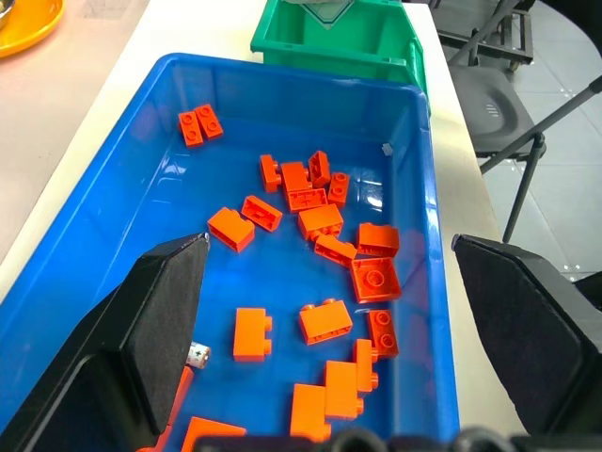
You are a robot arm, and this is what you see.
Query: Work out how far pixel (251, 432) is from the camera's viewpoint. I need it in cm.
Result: 20.2 centimetres
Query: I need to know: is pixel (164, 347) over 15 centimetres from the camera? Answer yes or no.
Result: No
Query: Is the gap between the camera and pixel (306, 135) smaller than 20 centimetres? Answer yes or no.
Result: No
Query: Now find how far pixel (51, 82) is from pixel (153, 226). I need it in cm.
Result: 22.5 centimetres
